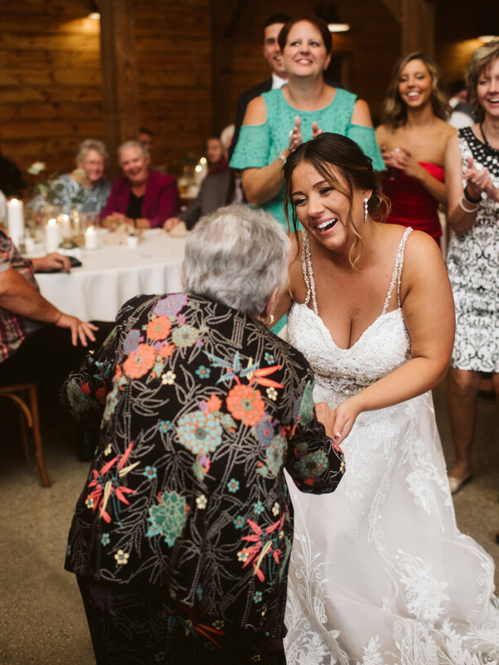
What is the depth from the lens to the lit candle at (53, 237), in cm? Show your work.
Edges: (53, 218), (53, 252)
True size across the view ≈ 16.8 cm
Size in pixels = 252 - 218 = 34 px
Focal length ≈ 760 px
Distance from the camera = focal length * true size / size in pixels = 760 * 16.8 / 34 = 375.5 cm
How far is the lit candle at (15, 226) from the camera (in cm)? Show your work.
Edges: (15, 198), (18, 248)
True size across the view ≈ 24.7 cm
Size in pixels = sqrt((18 - 15)^2 + (248 - 198)^2) = 50 px
Distance from the camera = focal length * true size / size in pixels = 760 * 24.7 / 50 = 375.4 cm
